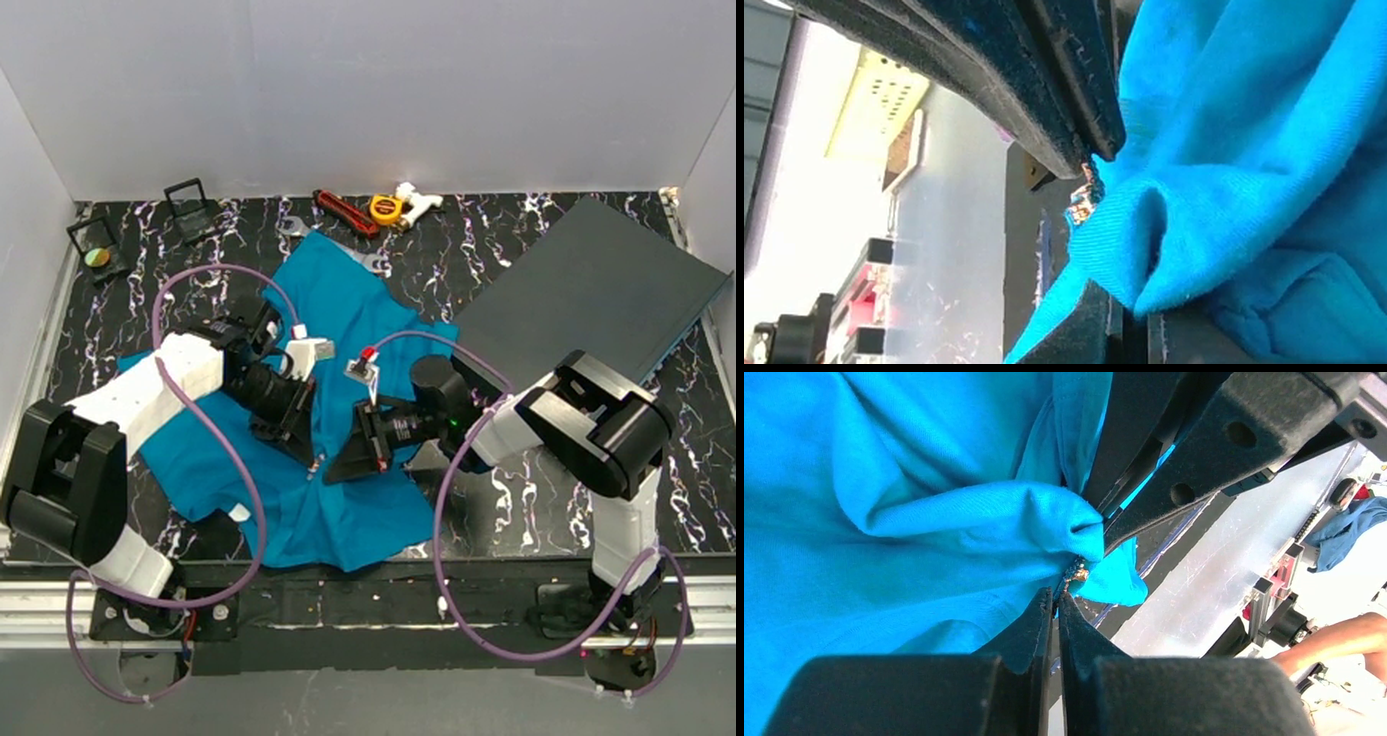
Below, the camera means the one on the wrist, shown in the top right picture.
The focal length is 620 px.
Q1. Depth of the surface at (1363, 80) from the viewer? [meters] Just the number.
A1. 0.111

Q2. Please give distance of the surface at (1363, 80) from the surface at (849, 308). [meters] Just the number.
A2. 0.833

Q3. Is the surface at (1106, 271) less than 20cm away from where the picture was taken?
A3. Yes

